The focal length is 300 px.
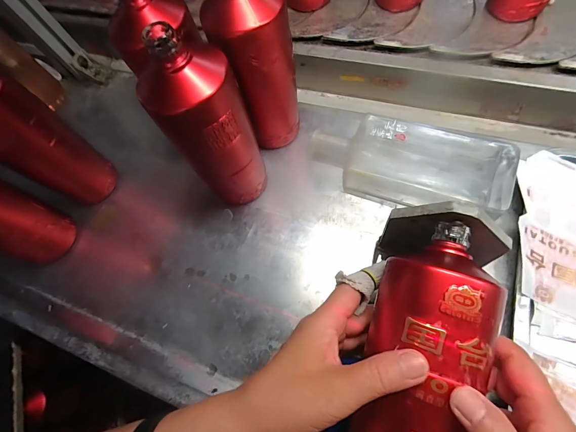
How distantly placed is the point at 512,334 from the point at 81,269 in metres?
0.499

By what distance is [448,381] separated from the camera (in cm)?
18.7

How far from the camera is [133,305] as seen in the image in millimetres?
374

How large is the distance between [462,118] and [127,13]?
0.444m

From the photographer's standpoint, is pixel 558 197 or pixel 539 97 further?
pixel 539 97

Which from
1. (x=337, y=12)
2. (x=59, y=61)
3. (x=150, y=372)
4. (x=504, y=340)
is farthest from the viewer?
(x=59, y=61)

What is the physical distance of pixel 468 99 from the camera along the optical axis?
1.383 feet

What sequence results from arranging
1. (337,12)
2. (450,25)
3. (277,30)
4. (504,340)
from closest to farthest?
(504,340) < (277,30) < (450,25) < (337,12)

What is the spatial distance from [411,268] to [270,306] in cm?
17.8

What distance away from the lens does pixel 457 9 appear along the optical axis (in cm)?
45.2

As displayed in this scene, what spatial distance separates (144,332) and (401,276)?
30.1cm

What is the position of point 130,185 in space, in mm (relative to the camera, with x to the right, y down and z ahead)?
(-241, -46, 462)

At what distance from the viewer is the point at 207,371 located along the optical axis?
1.081ft

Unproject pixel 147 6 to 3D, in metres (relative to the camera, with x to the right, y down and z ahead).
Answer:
(-0.138, -0.204, 0.296)

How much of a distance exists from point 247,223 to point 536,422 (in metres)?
0.318

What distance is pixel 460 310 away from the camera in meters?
0.192

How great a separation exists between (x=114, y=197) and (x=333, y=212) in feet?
1.074

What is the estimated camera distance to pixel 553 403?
0.191m

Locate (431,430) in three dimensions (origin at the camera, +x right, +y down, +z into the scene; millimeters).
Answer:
(93, 140, 197)

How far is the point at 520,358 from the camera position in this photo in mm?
212

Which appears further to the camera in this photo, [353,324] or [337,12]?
[337,12]

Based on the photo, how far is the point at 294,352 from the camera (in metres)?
0.211

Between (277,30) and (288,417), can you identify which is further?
(277,30)
